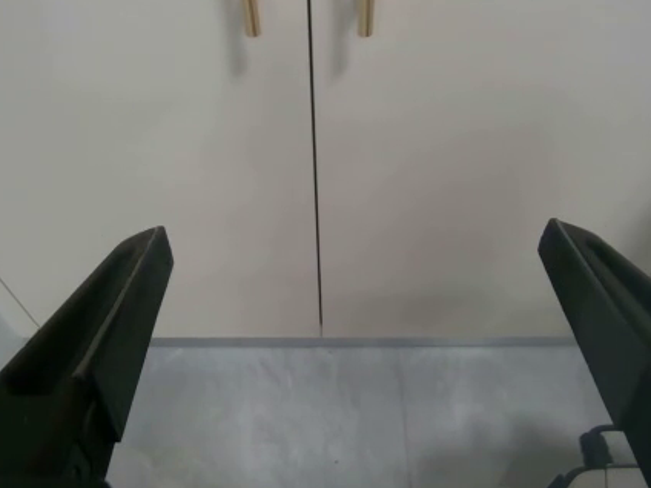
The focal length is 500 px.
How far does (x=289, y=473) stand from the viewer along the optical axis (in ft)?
2.164

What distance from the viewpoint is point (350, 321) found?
64.9 cm

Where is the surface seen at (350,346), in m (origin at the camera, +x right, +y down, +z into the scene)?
(0.040, 0.155, 0.763)

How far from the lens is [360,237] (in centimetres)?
53.2

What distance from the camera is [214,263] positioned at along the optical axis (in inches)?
21.81

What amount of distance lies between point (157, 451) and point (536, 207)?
0.568 meters

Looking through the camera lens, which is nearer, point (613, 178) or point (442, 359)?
point (613, 178)

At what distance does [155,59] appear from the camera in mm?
382

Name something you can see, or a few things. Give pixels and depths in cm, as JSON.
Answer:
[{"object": "cabinet doors", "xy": [315, 149], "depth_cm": 45.2}]

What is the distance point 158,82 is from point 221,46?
5.9 centimetres

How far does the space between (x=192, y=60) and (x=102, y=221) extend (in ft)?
0.654

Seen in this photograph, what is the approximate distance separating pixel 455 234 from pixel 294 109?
217 mm

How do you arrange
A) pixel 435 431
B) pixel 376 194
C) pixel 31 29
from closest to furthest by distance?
pixel 31 29
pixel 376 194
pixel 435 431

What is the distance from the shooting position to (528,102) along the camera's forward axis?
41.6 centimetres

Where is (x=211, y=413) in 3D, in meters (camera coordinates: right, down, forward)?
(-0.161, 0.240, 0.704)

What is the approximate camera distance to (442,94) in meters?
0.413

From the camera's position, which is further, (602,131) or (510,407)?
(510,407)

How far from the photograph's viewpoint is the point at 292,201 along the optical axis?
19.39 inches
